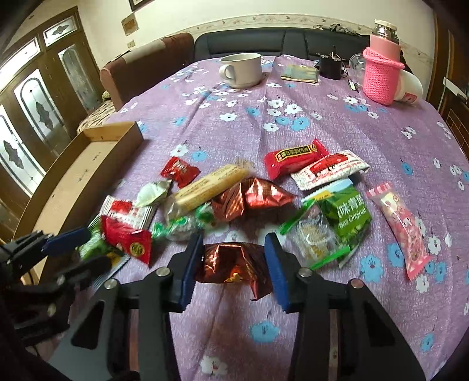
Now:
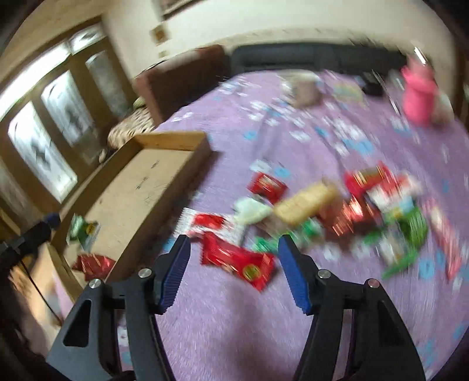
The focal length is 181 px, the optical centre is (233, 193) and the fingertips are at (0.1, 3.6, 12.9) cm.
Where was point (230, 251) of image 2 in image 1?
[120, 232]
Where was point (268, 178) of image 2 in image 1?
[179, 162]
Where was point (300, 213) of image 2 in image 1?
[195, 196]
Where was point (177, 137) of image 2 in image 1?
[113, 128]
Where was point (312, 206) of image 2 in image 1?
[213, 189]
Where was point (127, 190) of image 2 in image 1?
[72, 183]
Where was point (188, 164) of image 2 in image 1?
[111, 154]
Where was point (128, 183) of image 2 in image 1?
[74, 176]
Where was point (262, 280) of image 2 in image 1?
[145, 256]
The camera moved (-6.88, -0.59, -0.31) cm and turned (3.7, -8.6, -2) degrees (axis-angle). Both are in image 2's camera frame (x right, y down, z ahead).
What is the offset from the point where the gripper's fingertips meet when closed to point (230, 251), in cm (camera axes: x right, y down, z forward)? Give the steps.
Match in image 1: (120, 232)
Lens distortion: too large to triangulate
Depth by eye ≈ 14.8 cm
Right of the camera ≈ -0.2 cm
Down from the camera ≈ 4.9 cm
Offset = (right, down, depth) − fingertips = (-0.2, 4.9, 14.8) − (0.1, 3.6, 12.9) = (-0.3, 1.3, 1.9) cm
Would the fingertips close on that exact spot? maybe
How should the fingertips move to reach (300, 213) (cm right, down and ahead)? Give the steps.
Match in image 1: (195, 196)
Lens distortion: small
With the camera's turn undone = (195, 196) rotated by (-3.7, 8.6, 2) degrees = (222, 207)
Shift in x = 222 − 300 = -78 px
Pixels from centre = 222 − 233 = -11 px
Depth = (focal length × move right − pixels from centre × move ahead) ÷ shift = (181 × (-6.88) − (-11) × (-0.31)) ÷ (-78) = (-1245.28 − 3.41) ÷ (-78) = -1248.69 ÷ (-78) = 16.0 cm
Right of the camera ≈ 6.3 cm
Down from the camera ≈ 1.9 cm
Offset = (right, down, depth) − fingertips = (6.3, 1.9, 16.0) − (0.1, 3.6, 12.9) = (6.2, -1.7, 3.1) cm
Would the fingertips close on that exact spot? no
